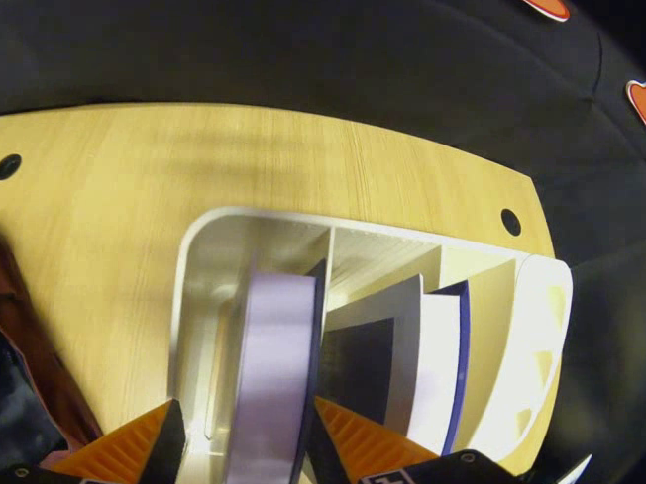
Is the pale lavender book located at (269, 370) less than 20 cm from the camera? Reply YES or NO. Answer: YES
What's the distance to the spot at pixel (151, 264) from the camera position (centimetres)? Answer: 32.8
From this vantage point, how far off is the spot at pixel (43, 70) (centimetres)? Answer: 24.3
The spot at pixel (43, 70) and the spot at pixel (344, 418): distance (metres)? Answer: 0.528
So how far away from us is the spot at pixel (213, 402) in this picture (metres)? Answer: 0.289
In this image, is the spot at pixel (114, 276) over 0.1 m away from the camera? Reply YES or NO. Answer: YES
